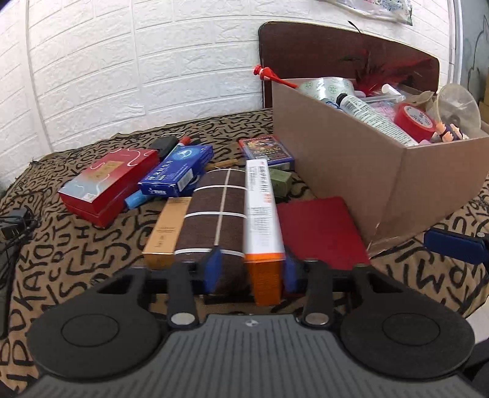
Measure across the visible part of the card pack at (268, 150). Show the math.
Real size: about 6.5 cm
Edges: (242, 150), (287, 150)
Size in the image = 287 - 242 = 45 px
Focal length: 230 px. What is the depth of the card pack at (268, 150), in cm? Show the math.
Distance from the camera = focal length * real size / size in the image = 230 * 6.5 / 45 = 33.2 cm
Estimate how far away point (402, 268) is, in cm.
17.2
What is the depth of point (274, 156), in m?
0.306
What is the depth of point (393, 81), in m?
0.299
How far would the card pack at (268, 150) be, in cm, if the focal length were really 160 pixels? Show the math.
Distance from the camera = focal length * real size / size in the image = 160 * 6.5 / 45 = 23.1 cm
